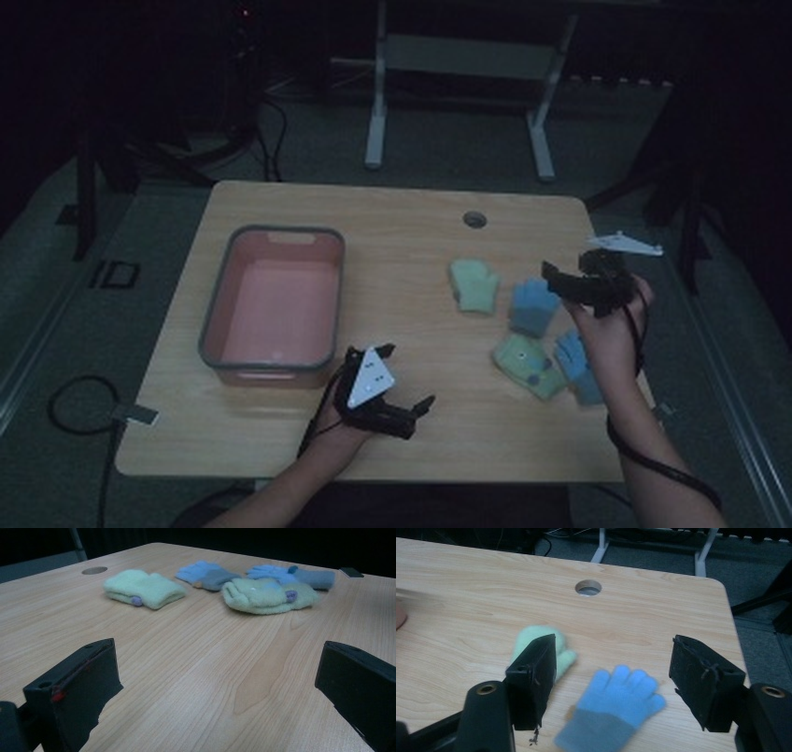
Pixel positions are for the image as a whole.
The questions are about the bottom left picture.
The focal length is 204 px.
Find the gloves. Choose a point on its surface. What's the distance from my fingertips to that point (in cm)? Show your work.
Where the fingertips would meet: pixel (215, 653), depth ≈ 11.4 cm
Gloves: pixel (143, 588), depth ≈ 28.3 cm
Ahead = object depth − fingertip depth = 28.3 − 11.4 = 16.9 cm
Right of the fingertips ≈ -8.6 cm
Down from the fingertips ≈ -8.0 cm
Distance = √(ahead² + right² + down²) = √(16.9² + (-8.6)² + (-8.0)²) = 20.6 cm
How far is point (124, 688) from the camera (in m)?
0.164
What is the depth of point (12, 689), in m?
0.167
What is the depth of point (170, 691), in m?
0.161
